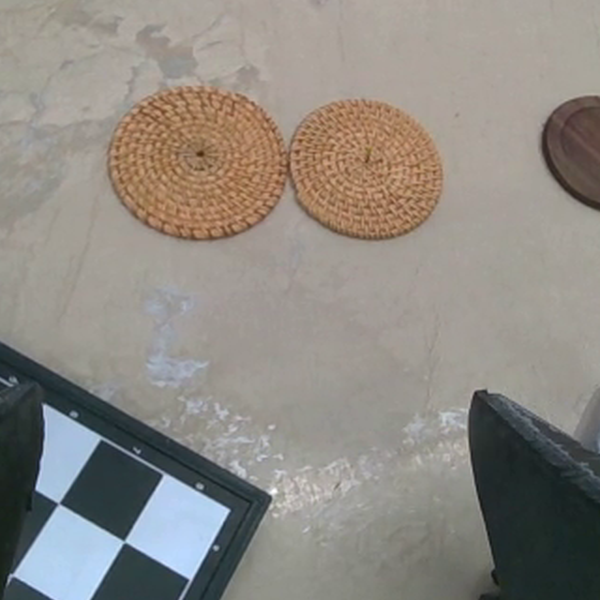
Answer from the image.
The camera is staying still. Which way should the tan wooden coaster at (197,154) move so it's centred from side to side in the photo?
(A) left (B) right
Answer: (B) right
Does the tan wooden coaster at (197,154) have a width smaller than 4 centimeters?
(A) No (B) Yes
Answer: (A) No
